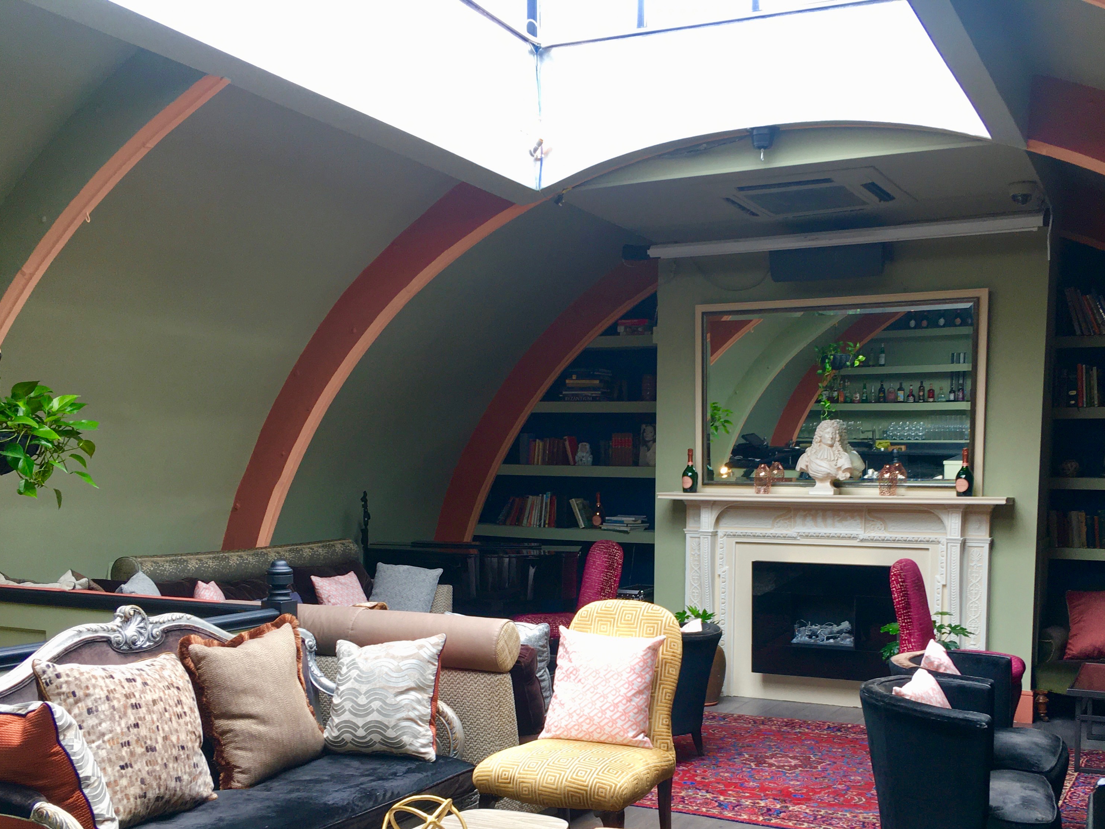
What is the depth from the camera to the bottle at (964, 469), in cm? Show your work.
Edges: (964, 447), (964, 496)
Real size parallel to the image plane ≈ 28.9 cm
Size in the image = 496 − 447 = 49 px
Focal length ≈ 1250 px
Distance from the camera = focal length × real size / size in the image = 1250 × 28.9 / 49 = 737.2 cm
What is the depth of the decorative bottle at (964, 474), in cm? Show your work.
Edges: (964, 447), (968, 496)
Real size parallel to the image plane ≈ 29.1 cm
Size in the image = √((968 − 964)² + (496 − 447)²) = 49 px
Distance from the camera = focal length × real size / size in the image = 1250 × 29.1 / 49 = 742.3 cm
